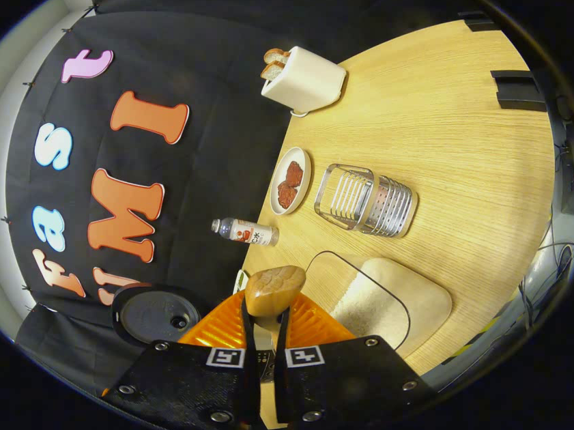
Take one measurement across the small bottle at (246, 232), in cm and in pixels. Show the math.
Actual size ≈ 18.6 cm
Opposite edges: (211, 225), (277, 238)
Size in pixels = √((277 − 211)² + (238 − 225)²) = 67 px
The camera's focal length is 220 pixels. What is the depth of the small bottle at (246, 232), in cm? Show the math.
Depth = focal length × actual size ÷ size in pixels = 220 × 18.6 ÷ 67 = 61.1 cm
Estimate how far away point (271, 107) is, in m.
0.782
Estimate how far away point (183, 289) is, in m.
0.432
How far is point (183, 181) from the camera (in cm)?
76.1
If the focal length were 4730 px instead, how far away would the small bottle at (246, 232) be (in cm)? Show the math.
Depth = focal length × actual size ÷ size in pixels = 4730 × 18.6 ÷ 67 = 1313.1 cm
